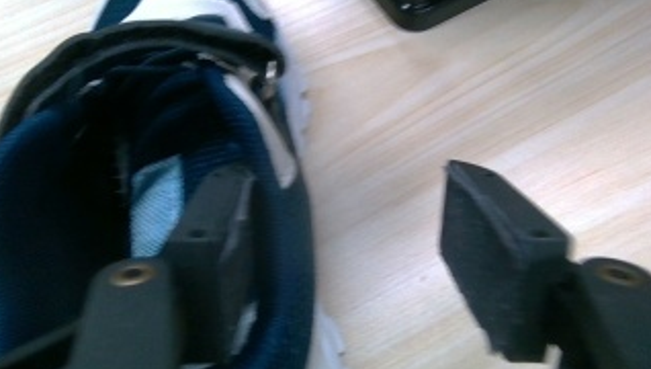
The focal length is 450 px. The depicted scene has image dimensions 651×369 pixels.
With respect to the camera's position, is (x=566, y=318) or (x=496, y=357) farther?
(x=496, y=357)

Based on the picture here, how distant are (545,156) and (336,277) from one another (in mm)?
100

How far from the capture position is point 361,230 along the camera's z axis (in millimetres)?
177

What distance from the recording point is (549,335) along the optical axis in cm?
7.5

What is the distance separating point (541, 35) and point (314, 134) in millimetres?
117

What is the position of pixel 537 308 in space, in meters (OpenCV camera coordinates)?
(0.034, 0.020, 0.074)

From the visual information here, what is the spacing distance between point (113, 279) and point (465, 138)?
0.518ft

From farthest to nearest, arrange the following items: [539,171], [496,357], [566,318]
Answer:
[539,171]
[496,357]
[566,318]

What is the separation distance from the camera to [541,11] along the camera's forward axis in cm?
21.4

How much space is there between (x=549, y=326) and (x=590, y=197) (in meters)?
0.13

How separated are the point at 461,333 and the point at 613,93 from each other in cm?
12.6

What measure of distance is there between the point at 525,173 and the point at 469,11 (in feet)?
0.28

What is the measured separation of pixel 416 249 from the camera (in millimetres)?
174

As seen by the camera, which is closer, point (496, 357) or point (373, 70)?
point (496, 357)

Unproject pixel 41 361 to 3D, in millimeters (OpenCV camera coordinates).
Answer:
(-41, 25, 63)

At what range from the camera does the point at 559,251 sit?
2.82 inches

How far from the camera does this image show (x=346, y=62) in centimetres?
20.5

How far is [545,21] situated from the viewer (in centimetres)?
21.2

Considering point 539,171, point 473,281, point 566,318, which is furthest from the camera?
point 539,171

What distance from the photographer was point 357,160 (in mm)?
187

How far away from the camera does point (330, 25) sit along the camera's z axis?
21.4cm

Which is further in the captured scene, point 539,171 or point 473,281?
point 539,171

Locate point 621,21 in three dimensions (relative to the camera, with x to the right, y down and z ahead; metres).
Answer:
(0.139, -0.077, 0.211)
